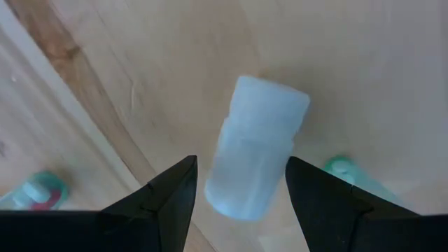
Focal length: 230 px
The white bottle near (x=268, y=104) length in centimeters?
6.3 centimeters
